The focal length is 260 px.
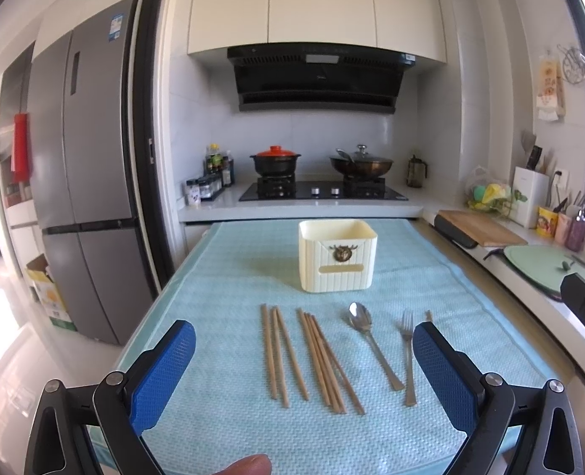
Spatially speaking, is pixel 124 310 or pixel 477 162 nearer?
pixel 477 162

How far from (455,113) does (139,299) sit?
176.9 cm

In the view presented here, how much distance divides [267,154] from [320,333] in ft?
3.079

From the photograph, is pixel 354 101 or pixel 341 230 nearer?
pixel 341 230

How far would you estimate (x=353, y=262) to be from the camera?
1.731 ft

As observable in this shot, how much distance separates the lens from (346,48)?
0.934 meters

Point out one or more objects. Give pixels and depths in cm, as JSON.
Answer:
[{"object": "worktop", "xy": [229, 429], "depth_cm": 25.6}, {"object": "holder", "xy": [337, 255], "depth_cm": 51.9}]

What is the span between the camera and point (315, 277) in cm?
53.9

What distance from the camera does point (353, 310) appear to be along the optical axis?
460 millimetres

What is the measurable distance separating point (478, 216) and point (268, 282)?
0.814 meters

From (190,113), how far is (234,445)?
1.254 m

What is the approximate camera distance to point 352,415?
274 mm

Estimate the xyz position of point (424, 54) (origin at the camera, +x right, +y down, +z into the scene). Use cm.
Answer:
(61.9, -90.1, 90.3)

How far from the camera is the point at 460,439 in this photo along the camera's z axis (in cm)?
20.3

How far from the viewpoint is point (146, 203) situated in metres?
0.905

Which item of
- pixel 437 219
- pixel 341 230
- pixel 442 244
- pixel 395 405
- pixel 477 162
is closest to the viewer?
pixel 395 405

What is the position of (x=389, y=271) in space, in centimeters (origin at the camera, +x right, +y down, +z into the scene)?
(24.7, 8.6, 63.1)

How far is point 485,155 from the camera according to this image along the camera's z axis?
0.964 meters
